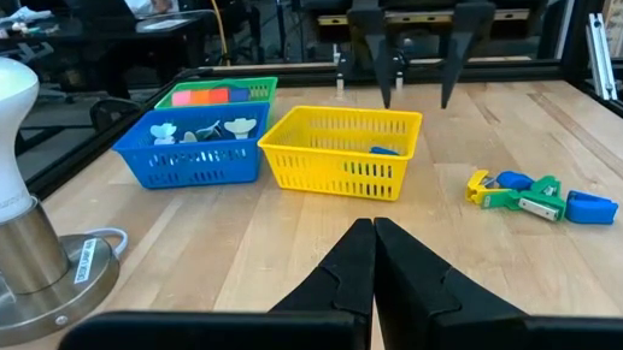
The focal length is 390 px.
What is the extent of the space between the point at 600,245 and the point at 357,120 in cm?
27.0

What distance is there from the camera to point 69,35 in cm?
206.2

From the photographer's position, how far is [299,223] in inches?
14.25

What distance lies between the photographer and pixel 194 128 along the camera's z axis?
49.4 centimetres

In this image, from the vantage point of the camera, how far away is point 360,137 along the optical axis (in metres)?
0.468

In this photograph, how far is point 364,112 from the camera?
1.491ft

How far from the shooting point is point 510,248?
30.7cm

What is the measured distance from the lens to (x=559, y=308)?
0.252m

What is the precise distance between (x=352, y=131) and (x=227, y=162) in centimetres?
15.3

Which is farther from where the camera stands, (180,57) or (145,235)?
(180,57)

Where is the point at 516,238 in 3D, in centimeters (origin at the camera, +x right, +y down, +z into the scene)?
(17.0, 5.3, 31.5)

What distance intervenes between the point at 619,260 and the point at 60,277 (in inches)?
16.46

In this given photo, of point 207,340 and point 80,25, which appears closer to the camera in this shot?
point 207,340

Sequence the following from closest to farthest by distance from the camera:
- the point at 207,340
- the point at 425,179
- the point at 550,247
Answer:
the point at 207,340, the point at 550,247, the point at 425,179

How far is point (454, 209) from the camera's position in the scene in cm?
35.7

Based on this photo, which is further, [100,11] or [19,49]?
[19,49]

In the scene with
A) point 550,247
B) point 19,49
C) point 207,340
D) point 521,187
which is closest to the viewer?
point 207,340

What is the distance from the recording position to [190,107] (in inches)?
19.48

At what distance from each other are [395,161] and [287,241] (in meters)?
0.118

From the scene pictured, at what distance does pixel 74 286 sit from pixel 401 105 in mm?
485

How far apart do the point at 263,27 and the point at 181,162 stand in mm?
2877

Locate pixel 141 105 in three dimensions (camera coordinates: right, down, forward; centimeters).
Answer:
(-26.5, -11.0, 62.3)

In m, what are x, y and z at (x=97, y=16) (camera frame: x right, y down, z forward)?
(-1.159, -0.863, 2.148)
